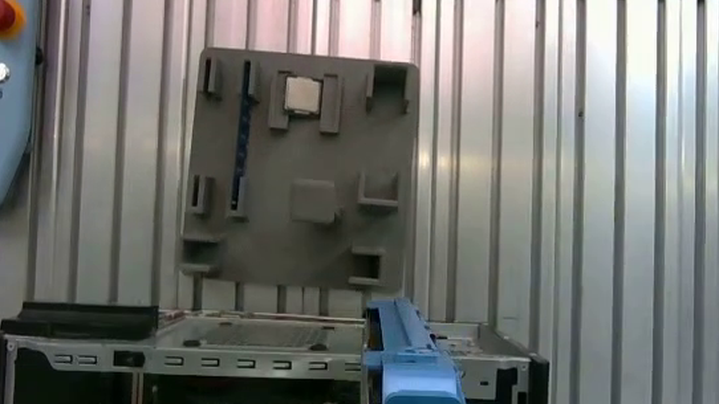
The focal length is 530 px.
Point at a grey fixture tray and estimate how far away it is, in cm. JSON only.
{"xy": [299, 199], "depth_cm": 35.3}
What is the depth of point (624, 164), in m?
0.51
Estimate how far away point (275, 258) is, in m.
0.49
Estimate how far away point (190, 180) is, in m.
0.48
